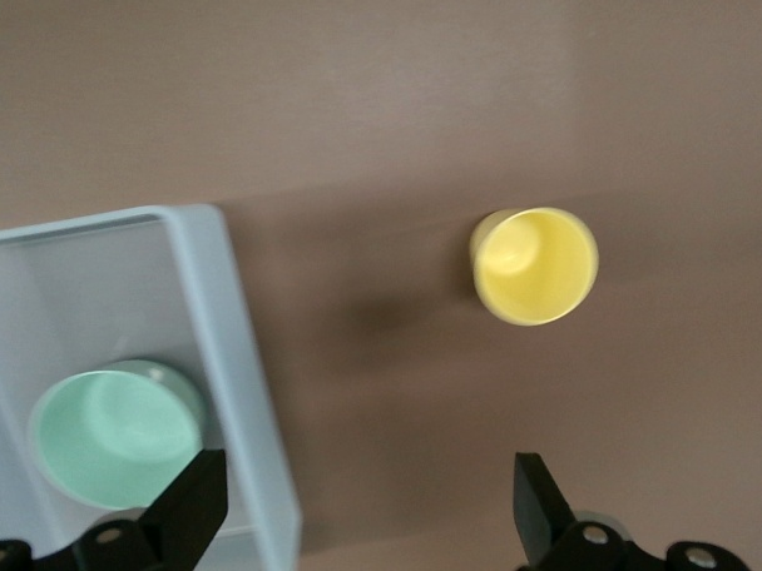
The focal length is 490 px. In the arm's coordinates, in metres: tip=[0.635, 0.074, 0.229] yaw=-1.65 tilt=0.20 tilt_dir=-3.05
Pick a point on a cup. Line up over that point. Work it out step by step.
Cup: at (534, 257)
Spot straight below the gripper: (379, 272)
Gap right in the picture ≈ 0.124 m
Gap up in the picture ≈ 0.009 m
Picture right, in the arm's axes = (cos(yaw), sin(yaw)) = (cos(-1.65), sin(-1.65)) = (-0.079, -0.997)
Picture up, in the arm's axes = (-sin(yaw), cos(yaw)) = (0.997, -0.079)
Move = gap right × picture right + gap up × picture up = 0.124 × (-0.079, -0.997) + 0.009 × (0.997, -0.079) = (-0.001, -0.124) m
New position = tip + move = (0.635, 0.074) + (-0.001, -0.124) = (0.634, -0.050) m
Length of the move = √((-0.001)² + (-0.124)²) = 0.124 m
Lined up before moving (within 0.02 m)? 0.124 ≥ 0.02, so no
